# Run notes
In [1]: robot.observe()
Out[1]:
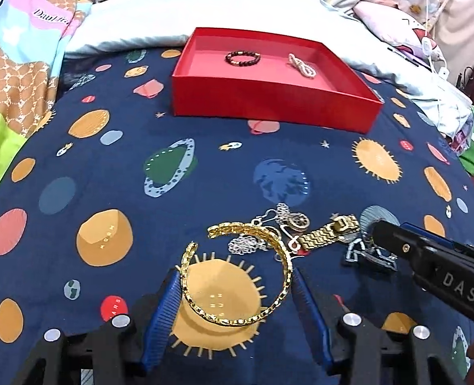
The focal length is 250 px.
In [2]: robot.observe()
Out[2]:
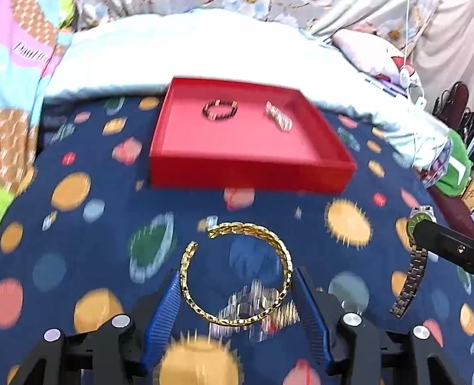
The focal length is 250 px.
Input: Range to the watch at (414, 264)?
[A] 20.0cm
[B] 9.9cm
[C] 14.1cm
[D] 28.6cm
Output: C
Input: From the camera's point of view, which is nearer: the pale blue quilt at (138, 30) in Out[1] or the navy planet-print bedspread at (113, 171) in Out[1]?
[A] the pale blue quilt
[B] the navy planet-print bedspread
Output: B
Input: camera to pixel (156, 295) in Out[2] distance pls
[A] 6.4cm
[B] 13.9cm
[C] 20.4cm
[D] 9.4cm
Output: D
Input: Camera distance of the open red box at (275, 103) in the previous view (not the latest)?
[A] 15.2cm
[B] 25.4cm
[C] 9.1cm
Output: B
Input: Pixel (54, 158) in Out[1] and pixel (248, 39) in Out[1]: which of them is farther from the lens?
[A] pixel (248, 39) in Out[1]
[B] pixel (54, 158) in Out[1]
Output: A
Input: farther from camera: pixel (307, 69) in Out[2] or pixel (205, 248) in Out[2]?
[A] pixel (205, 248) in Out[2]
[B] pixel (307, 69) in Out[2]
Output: B
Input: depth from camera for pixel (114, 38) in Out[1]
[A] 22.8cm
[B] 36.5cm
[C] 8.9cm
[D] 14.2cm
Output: B
